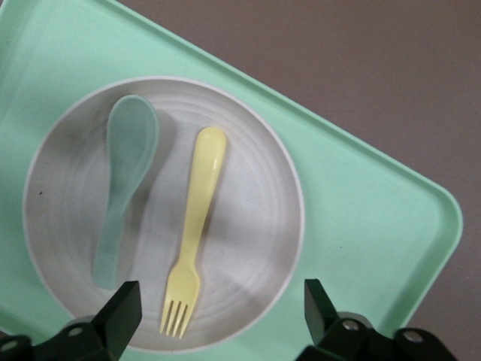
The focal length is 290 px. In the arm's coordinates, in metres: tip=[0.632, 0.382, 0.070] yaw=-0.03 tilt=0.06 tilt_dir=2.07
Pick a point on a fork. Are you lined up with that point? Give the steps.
Fork: at (184, 281)
Spot straight below the gripper: (230, 252)
Gap right in the image: about -0.035 m
Gap up in the image: about -0.021 m
Image right, in the arm's axes = (cos(yaw), sin(yaw)) = (cos(-0.03), sin(-0.03)) = (1.000, -0.030)
Image up, in the arm's axes = (-sin(yaw), cos(yaw)) = (0.030, 1.000)
Move = gap right * image right + gap up * image up = -0.035 * (1.000, -0.030) + (-0.021) * (0.030, 1.000) = (-0.036, -0.020) m
Goal = tip + move = (0.632, 0.382) + (-0.036, -0.020) = (0.596, 0.362) m
Length of the move = sqrt((-0.036)^2 + (-0.020)^2) = 0.041 m
Lined up (within 0.02 m)? 0.041 >= 0.02, so no
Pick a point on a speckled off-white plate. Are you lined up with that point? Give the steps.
Speckled off-white plate: at (249, 250)
Spot straight below the gripper: (230, 252)
Gap right in the image: about 0.016 m
Gap up in the image: about 0.002 m
Image right, in the arm's axes = (cos(yaw), sin(yaw)) = (cos(-0.03), sin(-0.03)) = (1.000, -0.030)
Image up, in the arm's axes = (-sin(yaw), cos(yaw)) = (0.030, 1.000)
Move = gap right * image right + gap up * image up = 0.016 * (1.000, -0.030) + 0.002 * (0.030, 1.000) = (0.016, 0.002) m
Goal = tip + move = (0.632, 0.382) + (0.016, 0.002) = (0.648, 0.384) m
Length of the move = sqrt(0.016^2 + 0.002^2) = 0.016 m
Lined up (within 0.02 m)? 0.016 < 0.02, so yes
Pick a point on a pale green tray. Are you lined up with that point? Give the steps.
Pale green tray: at (383, 226)
Spot straight below the gripper: (230, 252)
Gap right in the image: about 0.120 m
Gap up in the image: about 0.021 m
Image right, in the arm's axes = (cos(yaw), sin(yaw)) = (cos(-0.03), sin(-0.03)) = (1.000, -0.030)
Image up, in the arm's axes = (-sin(yaw), cos(yaw)) = (0.030, 1.000)
Move = gap right * image right + gap up * image up = 0.120 * (1.000, -0.030) + 0.021 * (0.030, 1.000) = (0.121, 0.017) m
Goal = tip + move = (0.632, 0.382) + (0.121, 0.017) = (0.753, 0.399) m
Length of the move = sqrt(0.121^2 + 0.017^2) = 0.122 m
Lined up (within 0.02 m)? 0.122 >= 0.02, so no
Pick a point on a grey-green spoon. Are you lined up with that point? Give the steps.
Grey-green spoon: at (132, 125)
Spot straight below the gripper: (230, 252)
Gap right in the image: about -0.067 m
Gap up in the image: about 0.097 m
Image right, in the arm's axes = (cos(yaw), sin(yaw)) = (cos(-0.03), sin(-0.03)) = (1.000, -0.030)
Image up, in the arm's axes = (-sin(yaw), cos(yaw)) = (0.030, 1.000)
Move = gap right * image right + gap up * image up = -0.067 * (1.000, -0.030) + 0.097 * (0.030, 1.000) = (-0.064, 0.099) m
Goal = tip + move = (0.632, 0.382) + (-0.064, 0.099) = (0.568, 0.481) m
Length of the move = sqrt((-0.064)^2 + 0.099^2) = 0.118 m
Lined up (within 0.02 m)? 0.118 >= 0.02, so no
